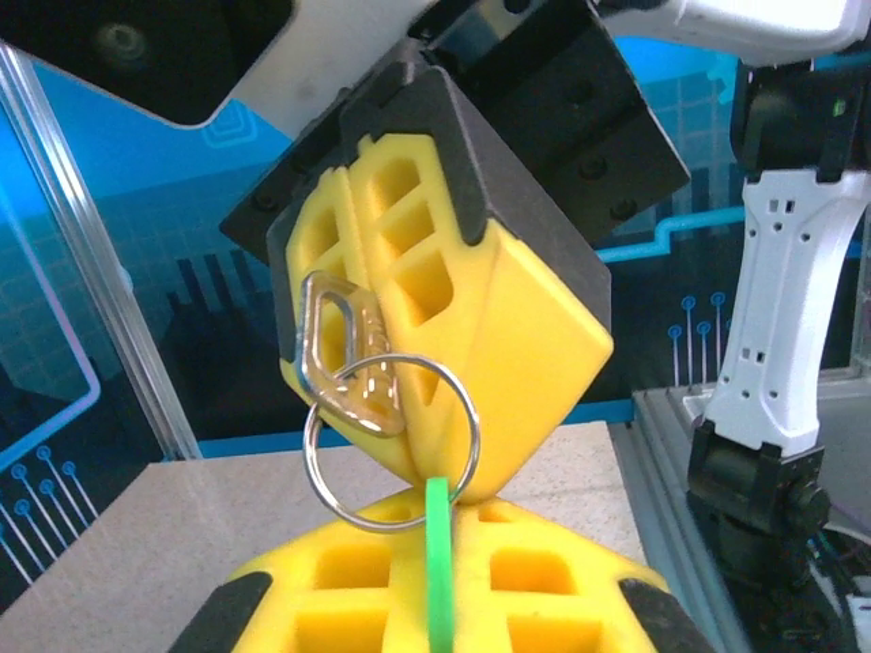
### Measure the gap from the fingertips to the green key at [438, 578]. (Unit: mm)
35 mm

